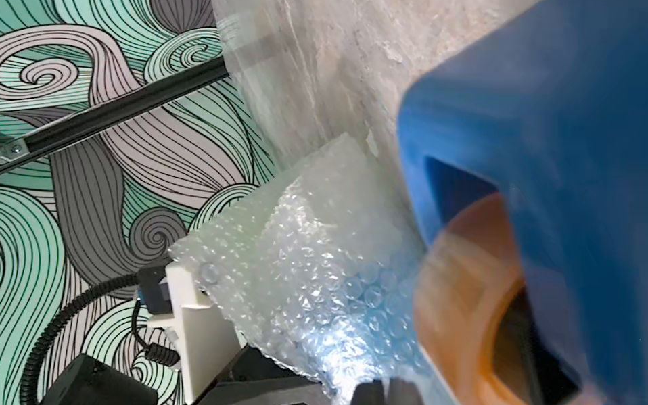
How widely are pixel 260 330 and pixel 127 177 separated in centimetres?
65.9

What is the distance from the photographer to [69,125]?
2.651 ft

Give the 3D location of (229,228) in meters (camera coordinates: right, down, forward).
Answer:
(-0.049, 0.011, 0.258)

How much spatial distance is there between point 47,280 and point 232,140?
34.6cm

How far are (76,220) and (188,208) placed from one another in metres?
0.17

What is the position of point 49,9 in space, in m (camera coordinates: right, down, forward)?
(-0.321, -0.217, 0.565)

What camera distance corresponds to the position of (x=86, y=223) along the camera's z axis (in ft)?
2.64

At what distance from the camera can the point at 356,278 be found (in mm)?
234

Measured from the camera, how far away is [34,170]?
2.636 feet

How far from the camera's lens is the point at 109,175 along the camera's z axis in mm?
818

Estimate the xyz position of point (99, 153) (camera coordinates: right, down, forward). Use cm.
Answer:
(-37.2, -8.4, 82.0)

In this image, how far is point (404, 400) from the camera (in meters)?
0.09

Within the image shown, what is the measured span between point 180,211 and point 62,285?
0.647 feet

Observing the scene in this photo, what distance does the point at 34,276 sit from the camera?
78.6 centimetres

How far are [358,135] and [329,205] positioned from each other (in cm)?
5.5

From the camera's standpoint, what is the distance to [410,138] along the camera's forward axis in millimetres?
84

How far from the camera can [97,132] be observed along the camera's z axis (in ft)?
2.70

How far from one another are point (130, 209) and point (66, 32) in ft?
0.97
